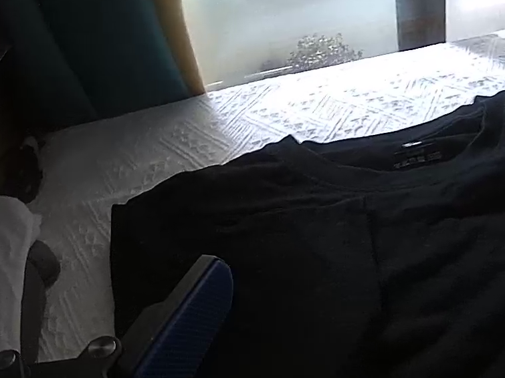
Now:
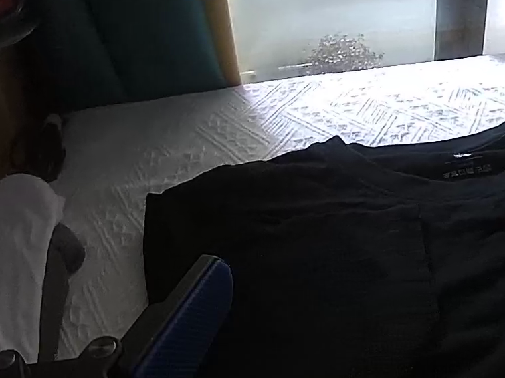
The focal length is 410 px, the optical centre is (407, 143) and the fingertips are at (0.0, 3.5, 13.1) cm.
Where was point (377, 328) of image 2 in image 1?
[321, 320]
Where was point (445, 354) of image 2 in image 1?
[391, 343]
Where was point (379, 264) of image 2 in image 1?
[327, 257]
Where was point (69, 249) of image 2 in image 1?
[45, 263]
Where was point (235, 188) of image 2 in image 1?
[194, 193]
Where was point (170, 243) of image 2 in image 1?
[135, 250]
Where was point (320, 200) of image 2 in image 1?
[273, 199]
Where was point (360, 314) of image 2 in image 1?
[305, 308]
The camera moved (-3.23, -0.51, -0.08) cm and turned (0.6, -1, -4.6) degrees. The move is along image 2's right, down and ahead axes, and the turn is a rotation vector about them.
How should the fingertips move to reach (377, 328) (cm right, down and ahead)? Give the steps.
In image 1: (321, 320)
Lens distortion: too large to triangulate
Depth by eye: about 19.4 cm
Right of the camera: about -1.6 cm
Down from the camera: about 9.4 cm
Offset = (right, down, depth) - fingertips = (-1.6, 9.4, 19.4) - (0.0, 3.5, 13.1) = (-1.6, 5.9, 6.3) cm
Between the fingers? no
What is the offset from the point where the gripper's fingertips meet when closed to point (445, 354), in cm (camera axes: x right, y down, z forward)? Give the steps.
In image 1: (391, 343)
Lens distortion: too large to triangulate
Depth by eye: about 18.8 cm
Right of the camera: about 1.9 cm
Down from the camera: about 10.7 cm
Offset = (right, down, depth) - fingertips = (1.9, 10.7, 18.8) - (0.0, 3.5, 13.1) = (1.9, 7.2, 5.7) cm
Between the fingers? no
